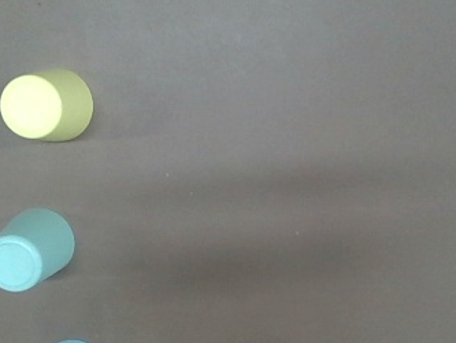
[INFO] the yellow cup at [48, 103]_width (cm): 6.5
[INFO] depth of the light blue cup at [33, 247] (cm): 50.0
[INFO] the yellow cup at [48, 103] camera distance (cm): 47.4
